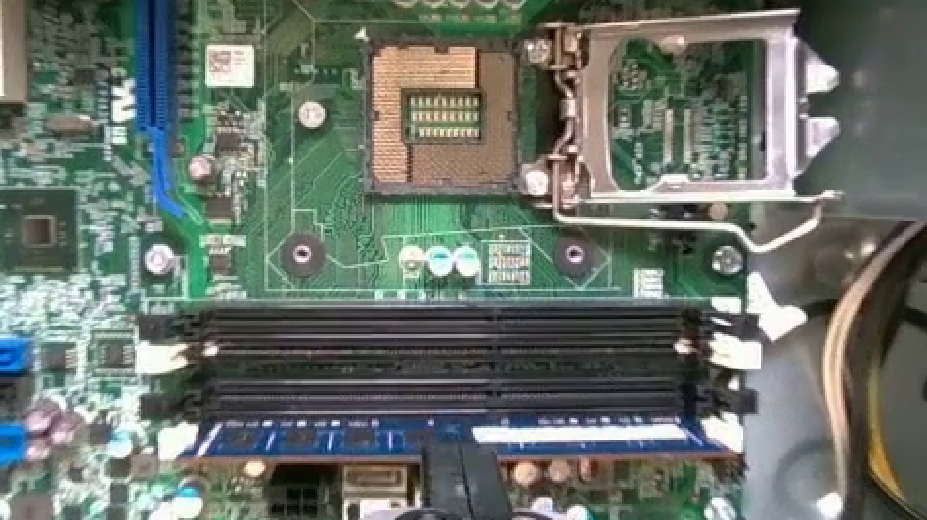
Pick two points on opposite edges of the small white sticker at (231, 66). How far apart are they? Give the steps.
Real span ~ 1.3 cm
Edges: (206, 66), (255, 66)
Apparent span = 255 - 206 = 49 px
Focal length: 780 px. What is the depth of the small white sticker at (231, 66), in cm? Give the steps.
Distance = focal length * real span / apparent span = 780 * 1.3 / 49 = 20.7 cm
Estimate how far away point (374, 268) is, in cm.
21.4
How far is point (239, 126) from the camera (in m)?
0.21
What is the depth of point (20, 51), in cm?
20.3
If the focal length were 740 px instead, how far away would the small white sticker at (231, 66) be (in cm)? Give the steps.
Distance = focal length * real span / apparent span = 740 * 1.3 / 49 = 19.6 cm
